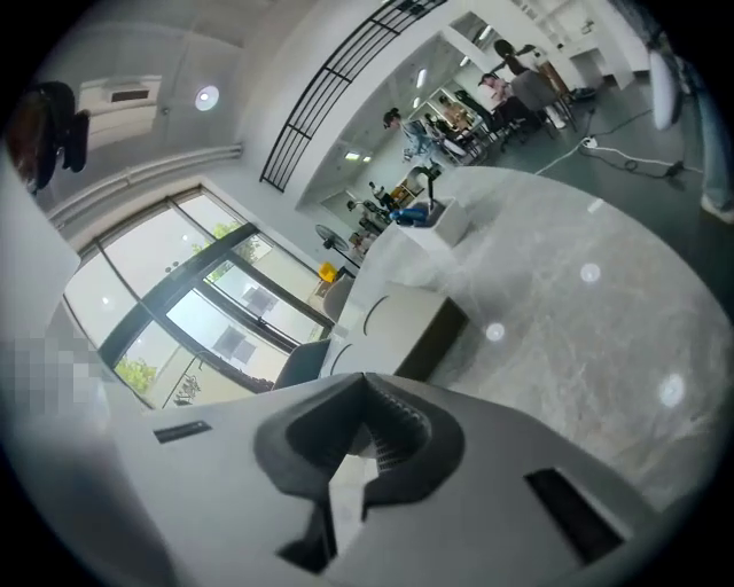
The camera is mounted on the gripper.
Does the box at (411, 323) sit beyond the 50 centimetres mark from the camera? Return JSON.
=> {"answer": false}
I want the one farther from the camera, pixel (298, 162) or pixel (231, 357). Return JSON.
=> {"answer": "pixel (298, 162)"}
Report the depth value at pixel (328, 175). [centimeters] Return JSON.
=> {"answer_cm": 425}
Pixel (234, 278) and pixel (383, 175): which of them is farther from the lens? Return JSON.
=> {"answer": "pixel (383, 175)"}
Depth of pixel (248, 245) from the viewer? [centimeters] Return JSON.
=> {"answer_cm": 294}
camera to pixel (219, 311) distance pls
[centimeters] Return JSON.
=> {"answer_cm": 203}
Pixel (328, 175) from the box at (411, 323), distance? [centimeters] Return JSON.
=> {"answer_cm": 530}
